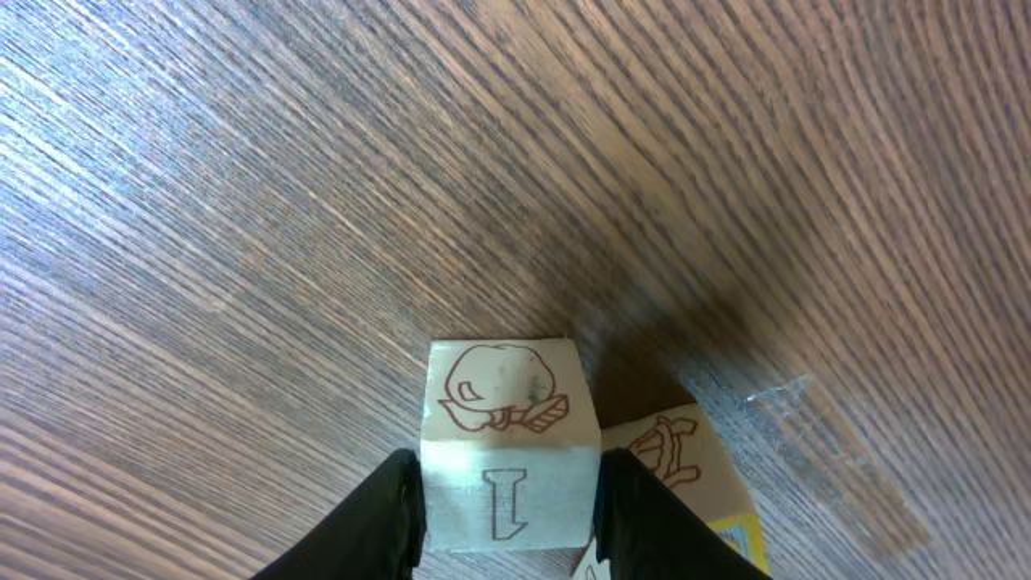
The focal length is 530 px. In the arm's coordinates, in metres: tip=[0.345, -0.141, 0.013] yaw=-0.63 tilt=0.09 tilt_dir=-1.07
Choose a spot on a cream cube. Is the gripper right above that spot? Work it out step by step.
Cream cube: pixel (500, 387)
Where the gripper would land: (512, 476)
Offset right in the picture ≈ -0.002 m
Offset up in the picture ≈ 0.012 m
Picture right, in the arm's axes = (cos(yaw), sin(yaw)) = (cos(-0.63), sin(-0.63)) = (0.808, -0.589)
Picture up, in the arm's axes = (-sin(yaw), cos(yaw)) = (0.589, 0.808)
Move = offset right · picture right + offset up · picture up = -0.002 · (0.808, -0.589) + 0.012 · (0.589, 0.808) = (0.005, 0.011) m
Goal = tip + move = (0.345, -0.141) + (0.005, 0.011) = (0.350, -0.130) m
Distance to move = √(0.005² + 0.011²) = 0.012 m
Lined up (within 0.02 m)? 0.012 < 0.02, so yes
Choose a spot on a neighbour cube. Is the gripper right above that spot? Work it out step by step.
Neighbour cube: pixel (685, 459)
Where the gripper would land: (512, 476)
Offset right in the picture ≈ 0.037 m
Offset up in the picture ≈ -0.009 m, after correcting for the viewing angle (in raw pixels, the point is above the landing spot)
Picture right, in the arm's axes = (cos(yaw), sin(yaw)) = (cos(-0.63), sin(-0.63)) = (0.808, -0.589)
Picture up, in the arm's axes = (-sin(yaw), cos(yaw)) = (0.589, 0.808)
Move = offset right · picture right + offset up · picture up = 0.037 · (0.808, -0.589) + (-0.009) · (0.589, 0.808) = (0.025, -0.029) m
Goal = tip + move = (0.345, -0.141) + (0.025, -0.029) = (0.370, -0.170) m
Distance to move = √(0.025² + (-0.029)²) = 0.038 m
Lined up (within 0.02 m)? 0.038 ≥ 0.02, so no
